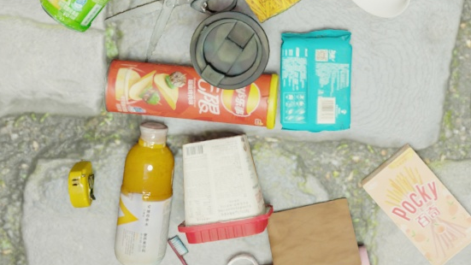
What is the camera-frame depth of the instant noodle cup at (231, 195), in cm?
100.8
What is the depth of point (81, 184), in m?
1.014
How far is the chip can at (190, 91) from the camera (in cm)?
100.2
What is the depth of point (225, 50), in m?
0.908
